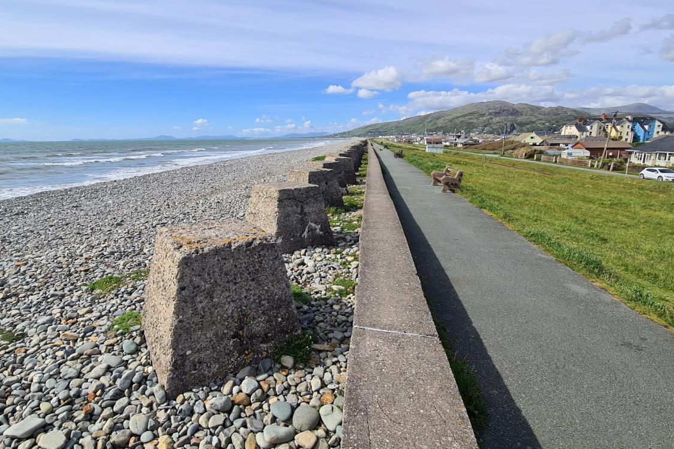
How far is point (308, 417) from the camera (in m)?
2.71
